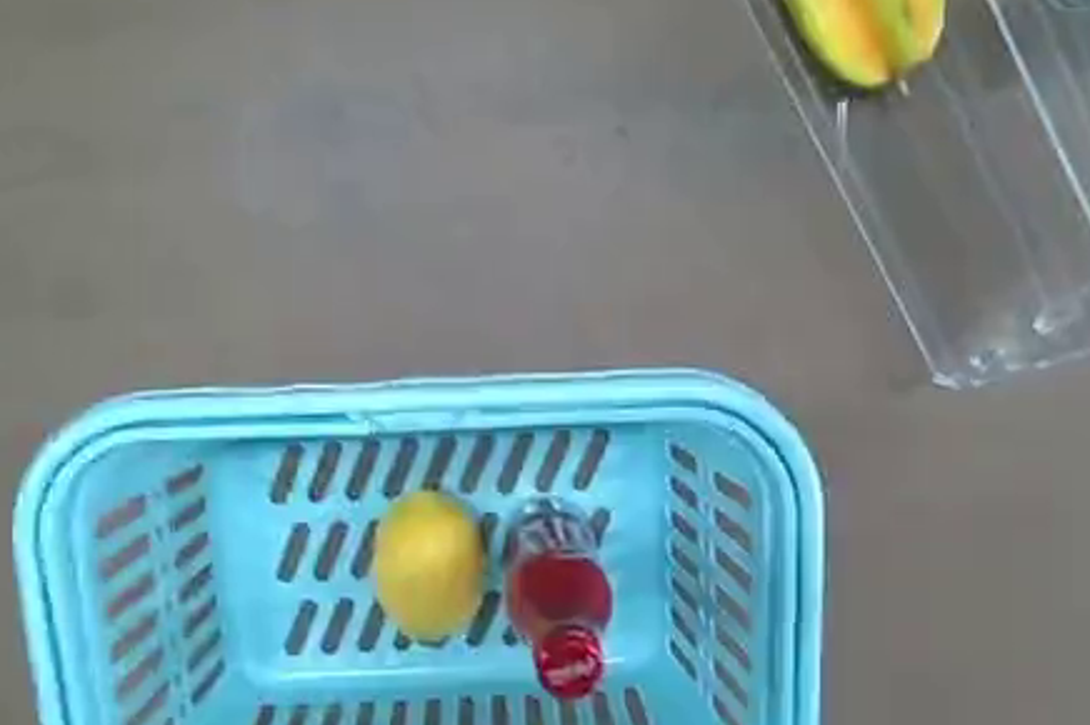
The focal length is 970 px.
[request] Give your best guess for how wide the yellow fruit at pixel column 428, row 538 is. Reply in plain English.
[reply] The breadth of the yellow fruit at pixel column 428, row 538 is about 6 cm.
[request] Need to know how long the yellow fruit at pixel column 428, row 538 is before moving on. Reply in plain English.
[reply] The estimate for the length of the yellow fruit at pixel column 428, row 538 is 8 cm.
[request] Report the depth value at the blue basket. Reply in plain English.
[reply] From the lens, the blue basket is about 52 cm away.
